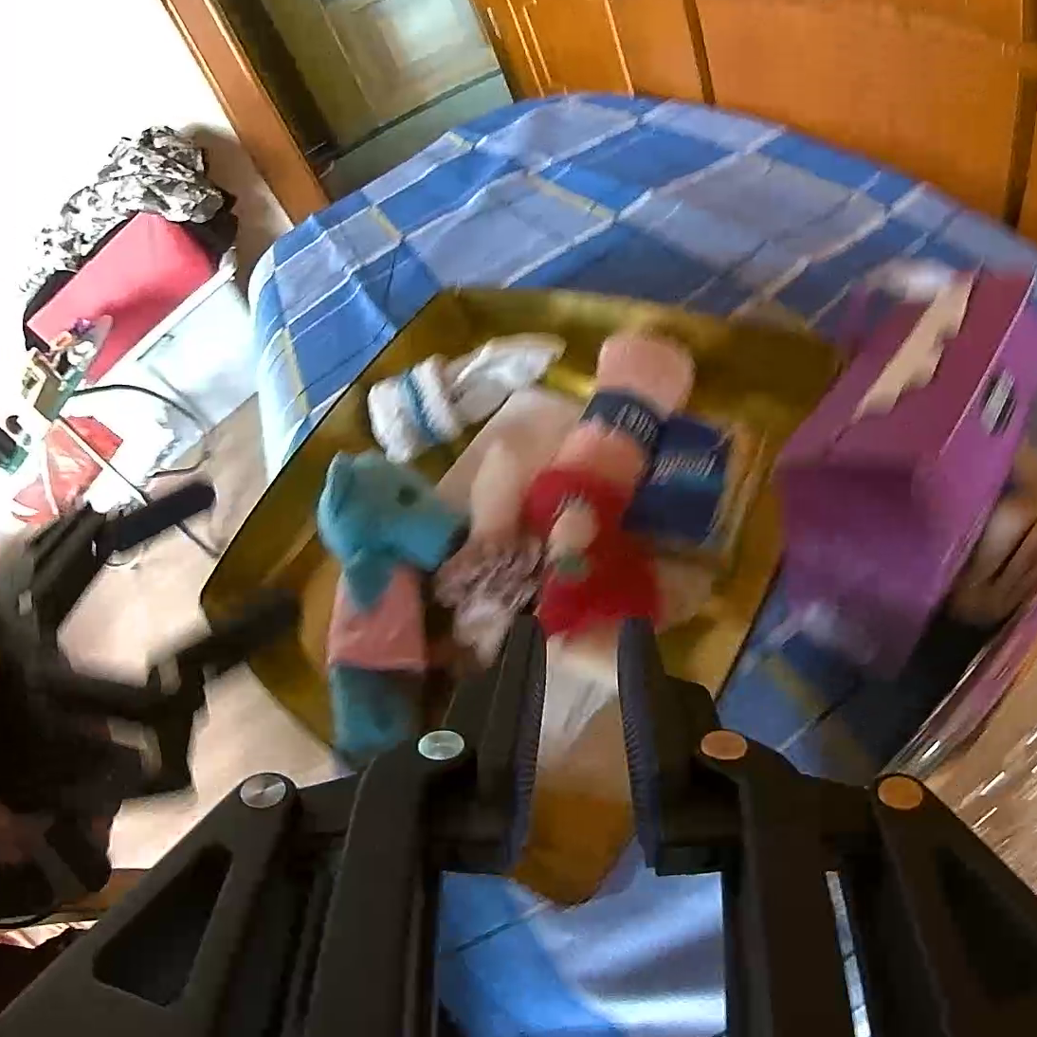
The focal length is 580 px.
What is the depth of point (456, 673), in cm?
25.4
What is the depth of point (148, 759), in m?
0.112
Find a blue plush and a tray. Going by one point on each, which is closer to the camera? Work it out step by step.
Blue plush: pixel (384, 518), depth: about 25.6 cm
Tray: pixel (763, 373), depth: about 31.4 cm
Compare the depths: 25.6 < 31.4
Closer to the camera: blue plush
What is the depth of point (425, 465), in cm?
35.0
